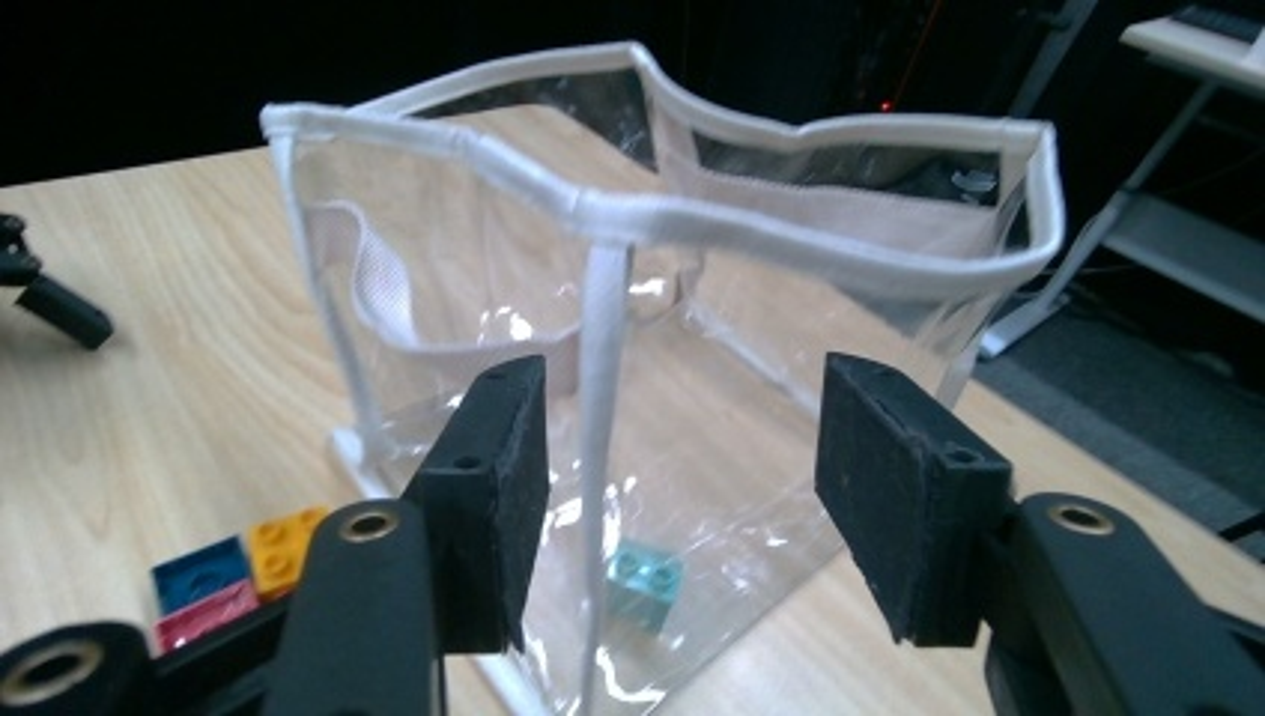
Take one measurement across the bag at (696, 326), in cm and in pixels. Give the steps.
Real span ≈ 25.8 cm
Opposite edges: (641, 47), (755, 618)
Span in the image = √((755 − 641)² + (618 − 47)²) = 582 px
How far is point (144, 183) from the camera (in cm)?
46.2
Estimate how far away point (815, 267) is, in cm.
15.6
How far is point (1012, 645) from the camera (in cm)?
6.6
